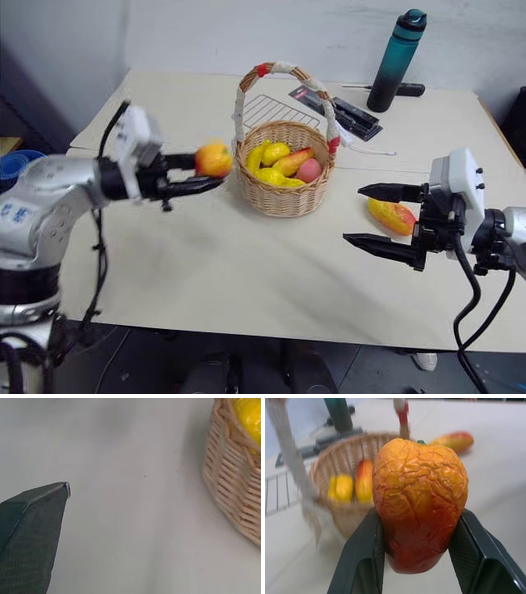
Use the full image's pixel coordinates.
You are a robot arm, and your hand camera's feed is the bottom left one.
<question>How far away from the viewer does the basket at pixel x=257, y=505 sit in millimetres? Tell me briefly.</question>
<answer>Around 241 mm.</answer>
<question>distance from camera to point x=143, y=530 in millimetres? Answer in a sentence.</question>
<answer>I'd estimate 291 mm.</answer>
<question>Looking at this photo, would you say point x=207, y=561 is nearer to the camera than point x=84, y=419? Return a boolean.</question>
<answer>true</answer>
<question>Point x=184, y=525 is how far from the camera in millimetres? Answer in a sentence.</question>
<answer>Its depth is about 291 mm.</answer>
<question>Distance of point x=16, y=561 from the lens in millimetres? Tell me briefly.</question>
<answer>Around 69 mm.</answer>
